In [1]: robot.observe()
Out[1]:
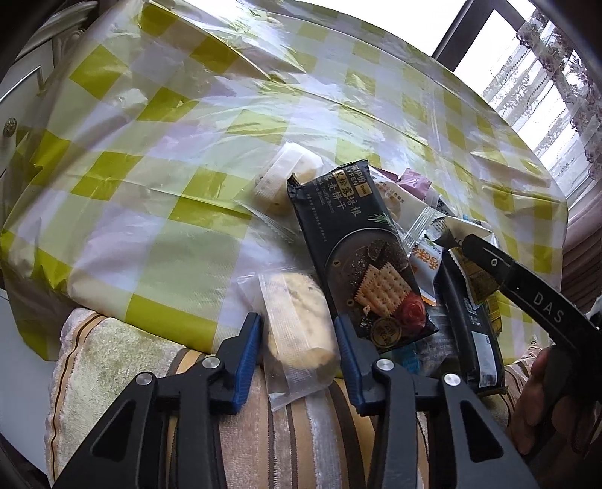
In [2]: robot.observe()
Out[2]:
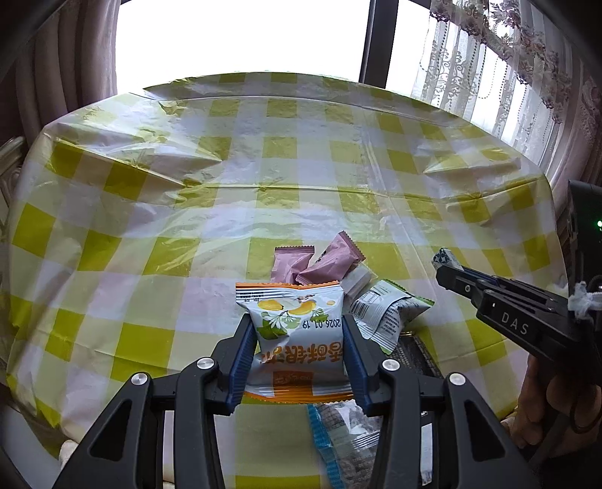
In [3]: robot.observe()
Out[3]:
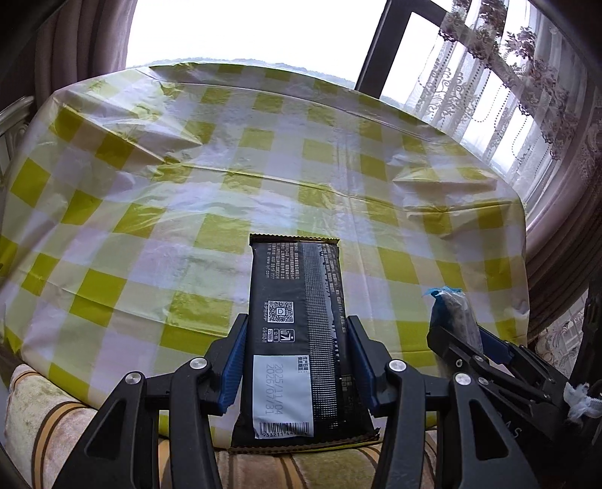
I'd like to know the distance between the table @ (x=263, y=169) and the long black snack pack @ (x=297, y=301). 277 millimeters
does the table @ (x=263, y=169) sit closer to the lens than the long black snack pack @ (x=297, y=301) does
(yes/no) No
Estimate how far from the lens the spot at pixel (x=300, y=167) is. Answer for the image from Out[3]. 357 millimeters
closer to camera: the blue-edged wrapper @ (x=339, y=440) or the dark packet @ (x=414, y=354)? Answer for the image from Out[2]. The blue-edged wrapper
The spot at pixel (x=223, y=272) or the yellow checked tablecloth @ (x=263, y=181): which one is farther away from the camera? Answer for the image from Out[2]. The yellow checked tablecloth @ (x=263, y=181)
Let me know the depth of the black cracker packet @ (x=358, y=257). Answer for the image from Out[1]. 127 millimeters
